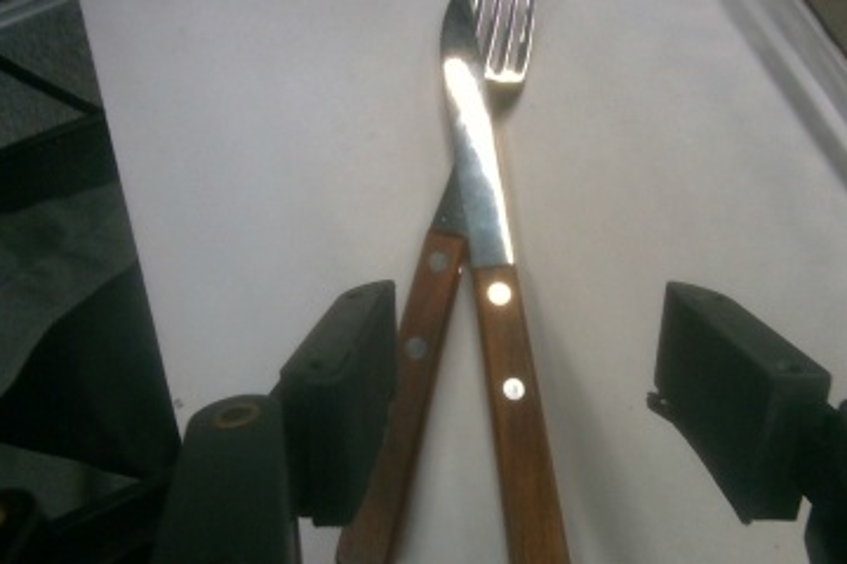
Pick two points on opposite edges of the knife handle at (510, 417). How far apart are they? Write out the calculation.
Physical span ≈ 1.4 cm
Opposite edges: (492, 420), (543, 412)
Apparent span = √((543 − 492)² + (420 − 412)²) = 52 px
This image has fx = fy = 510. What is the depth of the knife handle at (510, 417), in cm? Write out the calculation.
Depth = focal length × physical span ÷ apparent span = 510 × 1.4 ÷ 52 = 13.7 cm
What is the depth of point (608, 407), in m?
0.15
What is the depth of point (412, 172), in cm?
17.5
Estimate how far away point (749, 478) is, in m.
0.07
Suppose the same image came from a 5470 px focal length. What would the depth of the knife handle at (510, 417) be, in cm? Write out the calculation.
Depth = focal length × physical span ÷ apparent span = 5470 × 1.4 ÷ 52 = 147.3 cm
